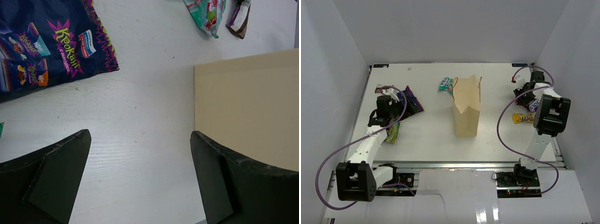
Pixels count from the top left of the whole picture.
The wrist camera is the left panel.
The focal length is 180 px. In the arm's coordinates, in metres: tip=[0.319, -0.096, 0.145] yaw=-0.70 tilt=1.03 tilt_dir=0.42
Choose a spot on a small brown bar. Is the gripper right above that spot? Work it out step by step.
Small brown bar: at (239, 19)
Spot straight below the gripper: (87, 125)
Error right in the image ≈ 0.328 m
Error up in the image ≈ 0.230 m
Image right, in the arm's axes = (cos(yaw), sin(yaw)) = (cos(-0.70), sin(-0.70)) = (0.765, -0.644)
Image up, in the arm's axes = (-sin(yaw), cos(yaw)) = (0.644, 0.765)
Move = error right × image right + error up × image up = 0.328 × (0.765, -0.644) + 0.230 × (0.644, 0.765) = (0.399, -0.035) m
Goal = tip + move = (0.319, -0.096) + (0.399, -0.035) = (0.718, -0.131) m
Distance to move = √(0.399² + (-0.035)²) = 0.401 m
Lined up (within 0.02 m)? 0.401 ≥ 0.02, so no
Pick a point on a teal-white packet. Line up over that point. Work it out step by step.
Teal-white packet: at (205, 11)
Spot straight below the gripper: (87, 125)
Error right in the image ≈ 0.202 m
Error up in the image ≈ 0.204 m
Image right, in the arm's axes = (cos(yaw), sin(yaw)) = (cos(-0.70), sin(-0.70)) = (0.765, -0.644)
Image up, in the arm's axes = (-sin(yaw), cos(yaw)) = (0.644, 0.765)
Move = error right × image right + error up × image up = 0.202 × (0.765, -0.644) + 0.204 × (0.644, 0.765) = (0.286, 0.026) m
Goal = tip + move = (0.319, -0.096) + (0.286, 0.026) = (0.605, -0.070) m
Distance to move = √(0.286² + 0.026²) = 0.287 m
Lined up before moving (within 0.02 m)? 0.287 ≥ 0.02, so no
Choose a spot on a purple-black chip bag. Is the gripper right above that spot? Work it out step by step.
Purple-black chip bag: at (42, 51)
Spot straight below the gripper: (87, 125)
Error right in the image ≈ -0.061 m
Error up in the image ≈ 0.078 m
Image right, in the arm's axes = (cos(yaw), sin(yaw)) = (cos(-0.70), sin(-0.70)) = (0.765, -0.644)
Image up, in the arm's axes = (-sin(yaw), cos(yaw)) = (0.644, 0.765)
Move = error right × image right + error up × image up = -0.061 × (0.765, -0.644) + 0.078 × (0.644, 0.765) = (0.004, 0.099) m
Goal = tip + move = (0.319, -0.096) + (0.004, 0.099) = (0.323, 0.003) m
Distance to move = √(0.004² + 0.099²) = 0.099 m
Lined up (within 0.02 m)? 0.099 ≥ 0.02, so no
